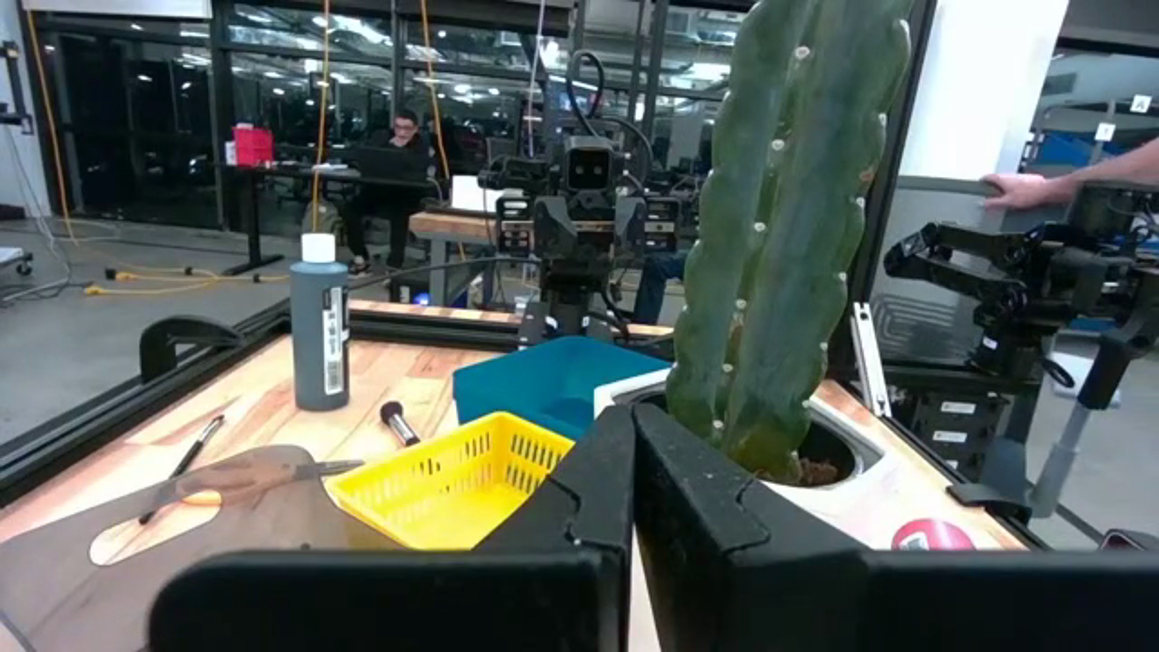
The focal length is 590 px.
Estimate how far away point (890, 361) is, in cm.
81.1
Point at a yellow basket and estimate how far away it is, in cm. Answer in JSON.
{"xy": [437, 495], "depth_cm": 41.1}
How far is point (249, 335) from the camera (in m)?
0.689
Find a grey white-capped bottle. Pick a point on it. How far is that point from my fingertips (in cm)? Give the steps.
Where the fingertips would meet: pixel (637, 434), depth ≈ 11.0 cm
Grey white-capped bottle: pixel (319, 296), depth ≈ 53.2 cm
Forward = object depth - fingertip depth = 53.2 - 11.0 = 42.2 cm
Right of the fingertips ≈ -25.0 cm
Down from the fingertips ≈ -5.2 cm
Total distance = √(forward² + right² + down²) = √(42.2² + (-25.0)² + (-5.2)²) = 49.3 cm
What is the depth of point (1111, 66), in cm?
317.8
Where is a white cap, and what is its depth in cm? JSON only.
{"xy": [316, 241], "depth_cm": 53.2}
